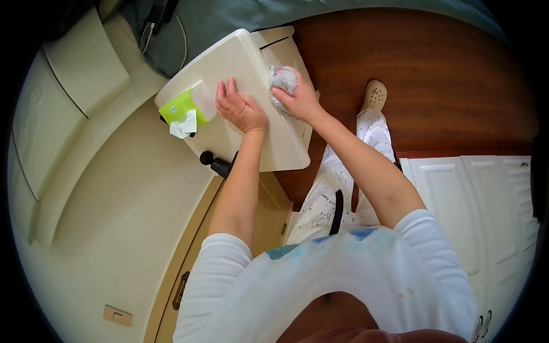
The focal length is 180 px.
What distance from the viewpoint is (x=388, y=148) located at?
0.532 m

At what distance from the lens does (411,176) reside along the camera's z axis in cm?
69.6

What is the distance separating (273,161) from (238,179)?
192mm

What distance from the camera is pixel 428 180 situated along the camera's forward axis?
2.099 feet

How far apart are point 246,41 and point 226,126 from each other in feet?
0.779

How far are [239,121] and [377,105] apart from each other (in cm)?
63.4

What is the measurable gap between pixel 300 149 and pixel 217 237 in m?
0.292

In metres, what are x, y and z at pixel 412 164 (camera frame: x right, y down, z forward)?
(0.714, -0.069, 0.726)

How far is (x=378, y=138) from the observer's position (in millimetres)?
586

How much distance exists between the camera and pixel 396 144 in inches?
30.52

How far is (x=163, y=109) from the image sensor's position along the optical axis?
36.1 cm

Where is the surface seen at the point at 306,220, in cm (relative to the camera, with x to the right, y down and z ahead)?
(8.8, 12.9, 51.5)

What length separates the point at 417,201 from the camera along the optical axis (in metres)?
0.206

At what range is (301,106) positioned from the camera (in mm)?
301

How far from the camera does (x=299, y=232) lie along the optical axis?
0.499 meters

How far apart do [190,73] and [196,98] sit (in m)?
0.072

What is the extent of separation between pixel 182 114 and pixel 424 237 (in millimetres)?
489

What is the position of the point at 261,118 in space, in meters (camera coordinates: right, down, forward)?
(-0.033, -0.126, 0.363)
